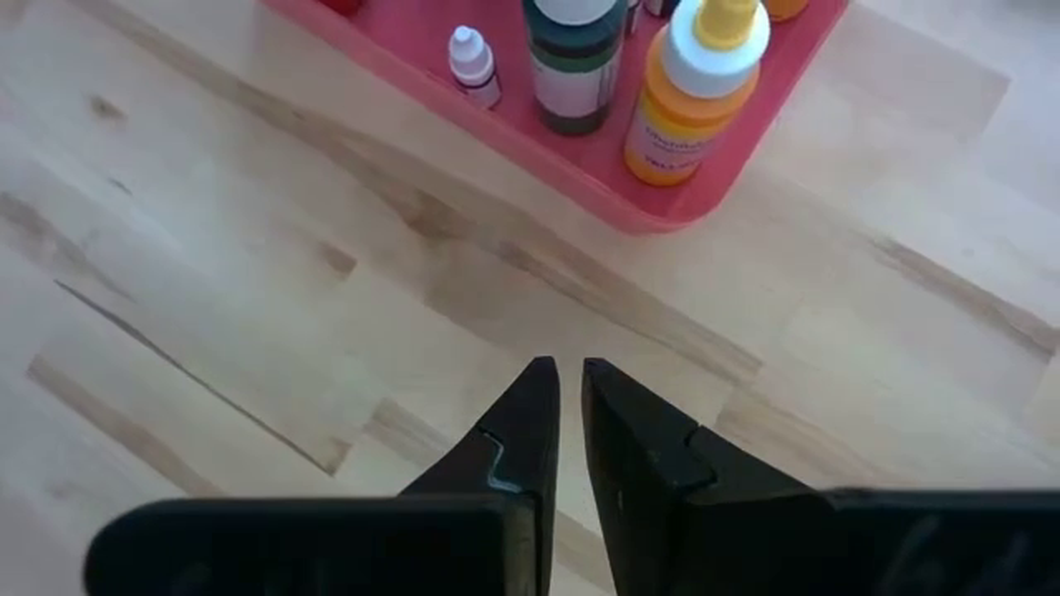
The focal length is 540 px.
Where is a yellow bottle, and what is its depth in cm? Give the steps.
Pixel: (708, 48)
Edges: (646, 76), (744, 103)
Apparent size = sqrt((744 - 646)^2 + (103 - 76)^2) = 102 px
Physical size ≈ 3.0 cm
Depth = focal length * physical size / apparent size = 540 * 3.0 / 102 = 15.9 cm
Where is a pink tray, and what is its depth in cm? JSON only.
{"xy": [391, 35], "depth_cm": 25.8}
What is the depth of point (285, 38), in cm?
26.2
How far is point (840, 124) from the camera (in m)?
0.24
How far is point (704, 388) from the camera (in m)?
0.23
